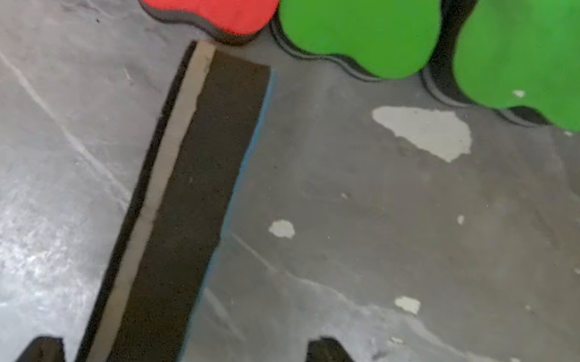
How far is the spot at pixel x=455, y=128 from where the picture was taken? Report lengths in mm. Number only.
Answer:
147
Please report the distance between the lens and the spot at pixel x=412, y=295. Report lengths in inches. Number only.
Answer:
5.9
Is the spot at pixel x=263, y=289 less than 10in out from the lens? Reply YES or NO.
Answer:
YES
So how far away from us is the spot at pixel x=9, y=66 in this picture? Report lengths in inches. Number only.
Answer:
4.8
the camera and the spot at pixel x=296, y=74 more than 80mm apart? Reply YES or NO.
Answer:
YES
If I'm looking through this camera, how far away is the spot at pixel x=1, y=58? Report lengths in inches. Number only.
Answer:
4.8
